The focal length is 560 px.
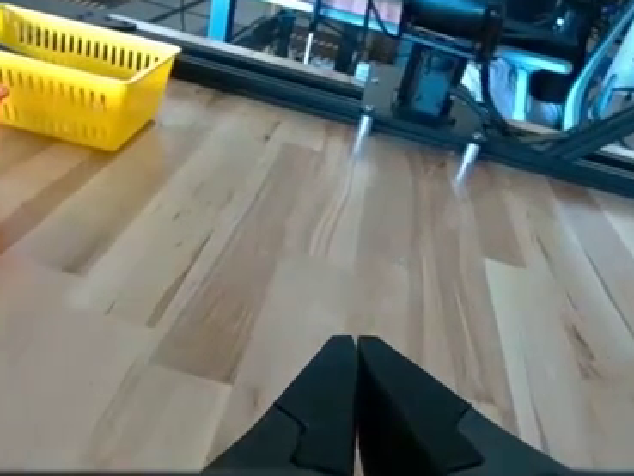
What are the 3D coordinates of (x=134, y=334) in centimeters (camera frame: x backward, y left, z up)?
(-25.5, 8.5, -4.5)

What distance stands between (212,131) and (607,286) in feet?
1.09

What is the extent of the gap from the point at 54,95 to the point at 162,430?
26.5 centimetres

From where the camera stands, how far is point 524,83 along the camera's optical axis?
1.809 feet

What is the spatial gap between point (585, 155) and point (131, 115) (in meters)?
0.43

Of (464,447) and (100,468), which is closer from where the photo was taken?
(464,447)

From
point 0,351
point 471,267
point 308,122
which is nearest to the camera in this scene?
point 0,351

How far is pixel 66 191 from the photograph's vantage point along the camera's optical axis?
347 mm

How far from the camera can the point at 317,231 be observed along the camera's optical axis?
374mm

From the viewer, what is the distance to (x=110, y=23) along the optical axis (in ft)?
2.02

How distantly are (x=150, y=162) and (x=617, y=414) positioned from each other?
13.15 inches

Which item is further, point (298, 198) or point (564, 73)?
point (564, 73)

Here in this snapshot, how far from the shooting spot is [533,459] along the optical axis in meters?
0.06

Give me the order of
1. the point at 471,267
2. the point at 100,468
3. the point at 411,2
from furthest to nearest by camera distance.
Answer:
1. the point at 411,2
2. the point at 471,267
3. the point at 100,468

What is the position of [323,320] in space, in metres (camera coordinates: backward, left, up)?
(-0.294, -0.004, -0.044)

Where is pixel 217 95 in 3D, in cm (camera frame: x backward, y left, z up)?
(-55.9, 9.9, 14.1)

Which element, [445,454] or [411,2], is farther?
[411,2]

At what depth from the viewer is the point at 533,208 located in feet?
1.60

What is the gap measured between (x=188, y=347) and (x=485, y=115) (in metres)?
0.44

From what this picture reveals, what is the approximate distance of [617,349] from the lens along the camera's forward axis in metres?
0.33

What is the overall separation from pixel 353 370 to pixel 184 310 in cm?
20.4

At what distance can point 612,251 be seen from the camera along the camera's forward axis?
0.45 metres

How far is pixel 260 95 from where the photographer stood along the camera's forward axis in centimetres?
57.0
